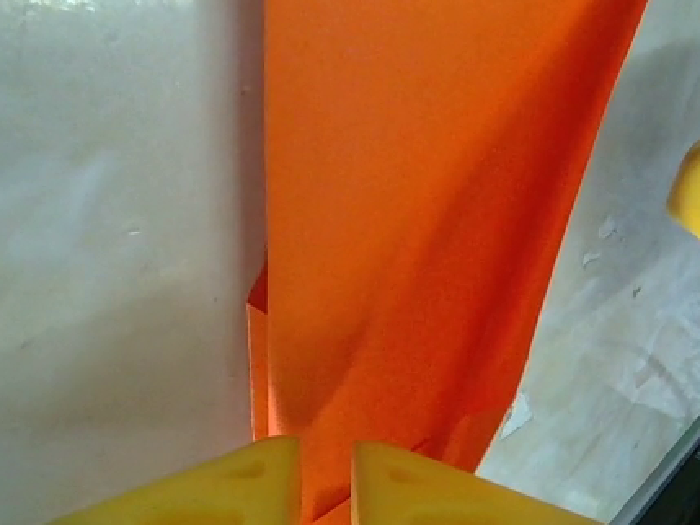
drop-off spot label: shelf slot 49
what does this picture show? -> a folded orange sheet, maybe paper, lies on a pale, worn surface with two yellow gripper fingers at the bottom edge.
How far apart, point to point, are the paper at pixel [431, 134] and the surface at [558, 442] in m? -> 0.131 meters
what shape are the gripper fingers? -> tapered, with blunt tips
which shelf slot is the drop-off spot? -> it's shelf slot 49.
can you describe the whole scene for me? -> a bright orange folded sheet runs down the middle of the view over a whitish surface with scuffs and small flaky bits. two yellow gripper fingers reach in from the bottom, and part of something yellow and rounded shows at the right edge. there's also a dark area in the bottom right corner.
